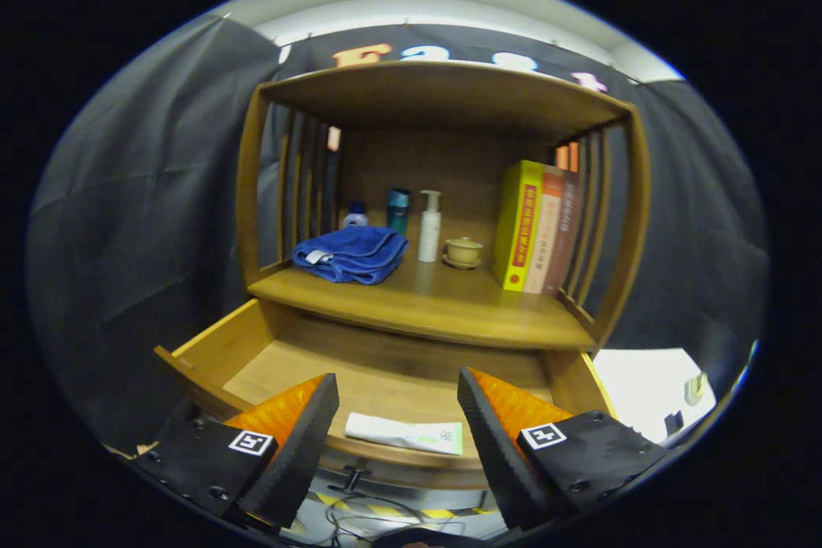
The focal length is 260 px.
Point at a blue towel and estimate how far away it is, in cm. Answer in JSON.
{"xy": [356, 251], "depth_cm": 46.8}
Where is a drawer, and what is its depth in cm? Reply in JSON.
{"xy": [273, 346], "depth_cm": 41.8}
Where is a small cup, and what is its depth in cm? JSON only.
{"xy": [461, 248], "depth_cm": 59.4}
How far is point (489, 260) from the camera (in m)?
0.661
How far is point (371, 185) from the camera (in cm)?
67.3
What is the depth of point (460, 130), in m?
0.563
